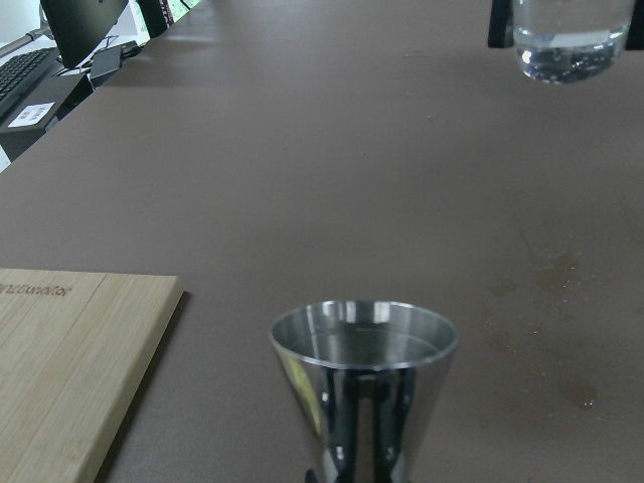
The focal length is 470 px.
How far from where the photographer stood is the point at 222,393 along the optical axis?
31.4 cm

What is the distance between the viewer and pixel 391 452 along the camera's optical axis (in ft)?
0.391

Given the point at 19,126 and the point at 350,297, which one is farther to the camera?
the point at 19,126

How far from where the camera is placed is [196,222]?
458mm

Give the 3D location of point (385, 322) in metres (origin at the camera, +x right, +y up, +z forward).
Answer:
(0.021, -0.026, 0.154)

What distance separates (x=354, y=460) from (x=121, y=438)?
232 millimetres

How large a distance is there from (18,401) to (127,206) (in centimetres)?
23.4

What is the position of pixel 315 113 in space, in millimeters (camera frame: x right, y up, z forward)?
(-9, 172, 614)

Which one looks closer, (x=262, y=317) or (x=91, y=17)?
(x=262, y=317)

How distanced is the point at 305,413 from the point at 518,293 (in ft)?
0.918

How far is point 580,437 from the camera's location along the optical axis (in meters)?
0.271

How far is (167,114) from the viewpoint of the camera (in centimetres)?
65.0

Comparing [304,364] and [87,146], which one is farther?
[87,146]

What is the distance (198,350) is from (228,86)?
1.597ft

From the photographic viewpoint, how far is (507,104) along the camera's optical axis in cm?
58.7

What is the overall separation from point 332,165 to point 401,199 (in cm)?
9.8

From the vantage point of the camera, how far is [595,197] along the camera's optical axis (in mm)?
434

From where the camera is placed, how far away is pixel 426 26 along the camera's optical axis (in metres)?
0.830

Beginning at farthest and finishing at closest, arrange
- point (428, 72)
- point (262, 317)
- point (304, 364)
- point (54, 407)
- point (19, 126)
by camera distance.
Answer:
1. point (19, 126)
2. point (428, 72)
3. point (262, 317)
4. point (54, 407)
5. point (304, 364)

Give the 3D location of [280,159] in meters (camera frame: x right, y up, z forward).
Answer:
(-0.048, 0.097, 0.534)

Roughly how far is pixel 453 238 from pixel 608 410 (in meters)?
0.175

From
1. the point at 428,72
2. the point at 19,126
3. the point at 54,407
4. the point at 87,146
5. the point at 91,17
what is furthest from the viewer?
the point at 91,17

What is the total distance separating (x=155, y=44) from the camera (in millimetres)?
887
